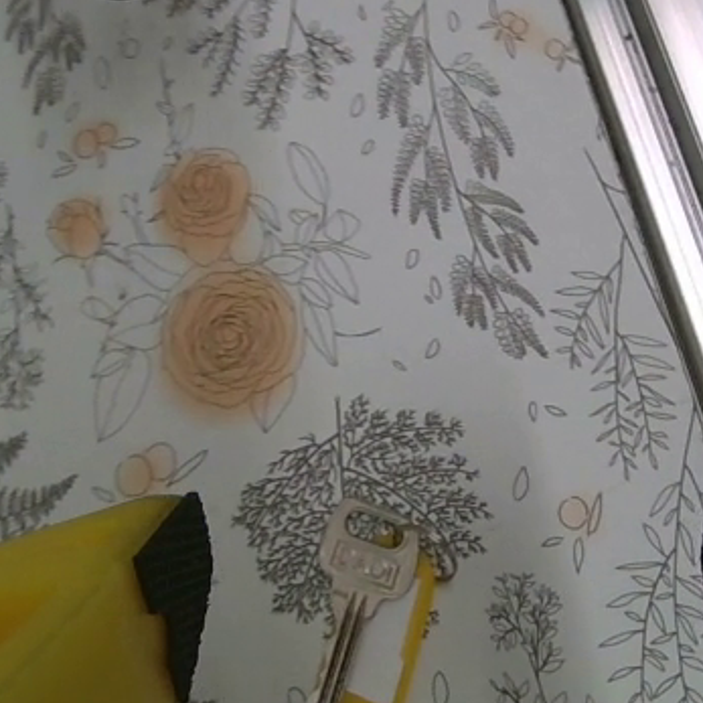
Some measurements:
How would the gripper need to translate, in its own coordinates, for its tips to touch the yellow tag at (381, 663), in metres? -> 0.016 left; 0.102 down; 0.056 forward
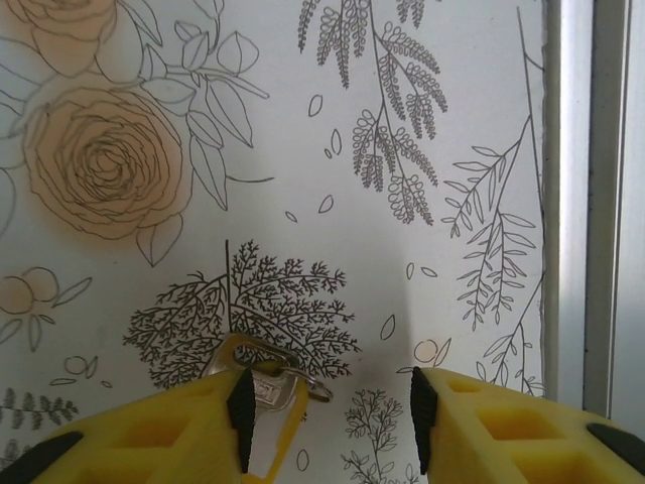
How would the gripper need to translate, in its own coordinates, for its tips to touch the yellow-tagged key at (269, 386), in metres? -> 0.018 left; 0.015 down; 0.014 forward
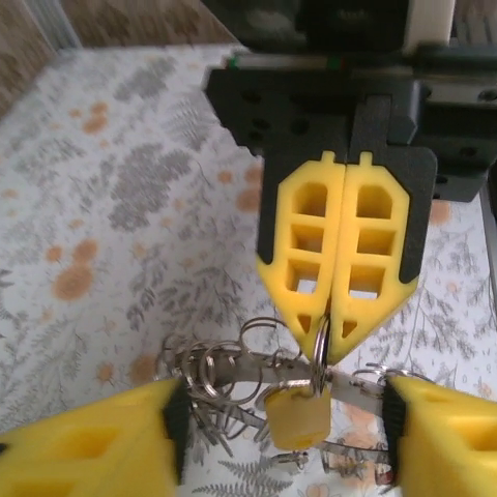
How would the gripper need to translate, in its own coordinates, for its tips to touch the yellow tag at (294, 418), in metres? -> 0.003 right; 0.034 down; 0.023 forward
